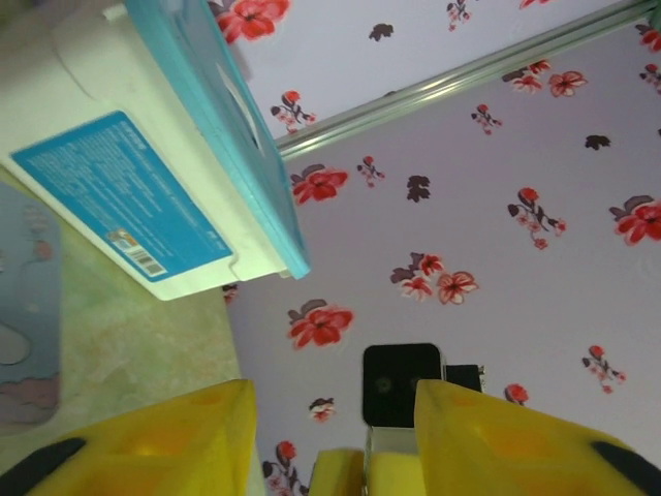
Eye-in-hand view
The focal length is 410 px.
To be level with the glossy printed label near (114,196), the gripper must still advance 0.260 m.
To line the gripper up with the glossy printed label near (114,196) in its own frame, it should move 0.197 m to the left and 0.062 m down.
